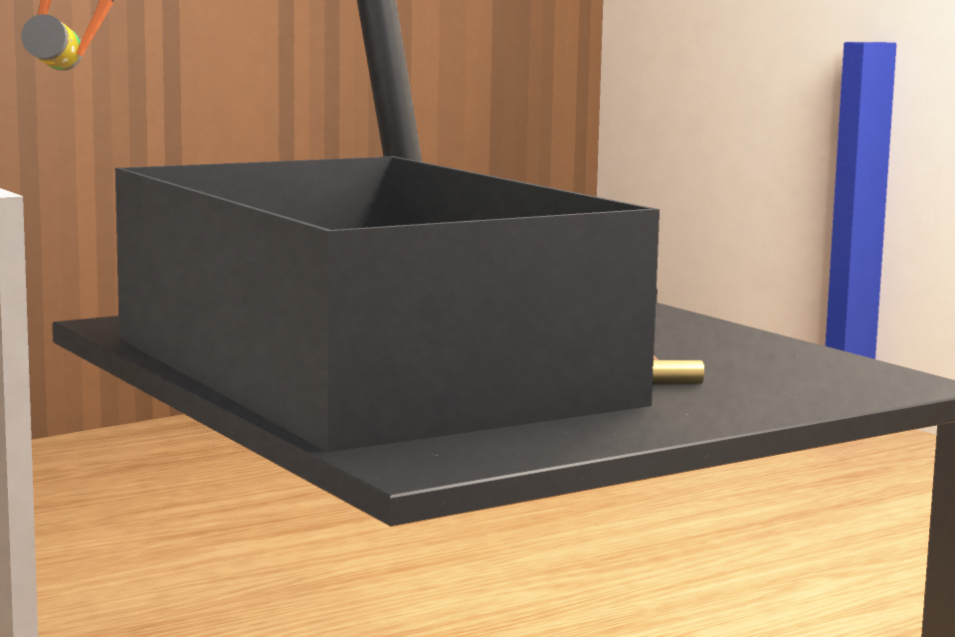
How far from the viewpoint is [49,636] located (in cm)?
313.1

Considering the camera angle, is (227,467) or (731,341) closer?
(731,341)

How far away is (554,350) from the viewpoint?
1762mm

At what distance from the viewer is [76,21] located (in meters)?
4.35

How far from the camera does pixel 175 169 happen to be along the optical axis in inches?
83.94

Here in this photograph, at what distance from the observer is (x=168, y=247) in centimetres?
196.1

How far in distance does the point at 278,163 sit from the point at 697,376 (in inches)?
25.41

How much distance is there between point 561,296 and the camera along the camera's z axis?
175.4cm

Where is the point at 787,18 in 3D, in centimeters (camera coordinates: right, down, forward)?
(92.0, -89.1, 493.7)

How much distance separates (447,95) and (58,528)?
202.8 centimetres

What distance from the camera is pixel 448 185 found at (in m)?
2.17

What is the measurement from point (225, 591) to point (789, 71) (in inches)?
98.24

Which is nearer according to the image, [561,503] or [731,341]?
[731,341]

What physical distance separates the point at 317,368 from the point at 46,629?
1746 mm

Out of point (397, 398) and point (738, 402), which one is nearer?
point (397, 398)

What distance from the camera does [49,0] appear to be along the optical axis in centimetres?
218.1

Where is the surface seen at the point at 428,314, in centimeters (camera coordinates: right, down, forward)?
(-5.0, -0.4, 167.2)
